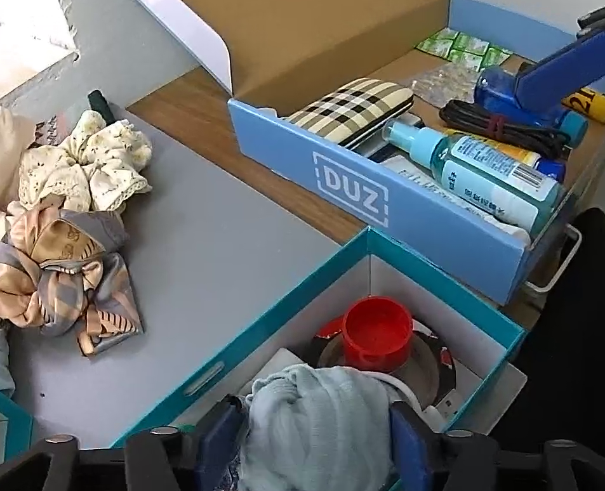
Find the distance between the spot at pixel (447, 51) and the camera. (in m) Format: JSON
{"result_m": 0.480}
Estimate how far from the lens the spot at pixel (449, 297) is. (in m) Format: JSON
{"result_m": 0.193}
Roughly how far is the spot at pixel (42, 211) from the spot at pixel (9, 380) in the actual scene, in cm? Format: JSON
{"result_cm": 10.0}
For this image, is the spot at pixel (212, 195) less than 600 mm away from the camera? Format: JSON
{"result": true}
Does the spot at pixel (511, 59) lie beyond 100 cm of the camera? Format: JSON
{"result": false}
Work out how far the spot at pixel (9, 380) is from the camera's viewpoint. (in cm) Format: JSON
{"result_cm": 22.3}
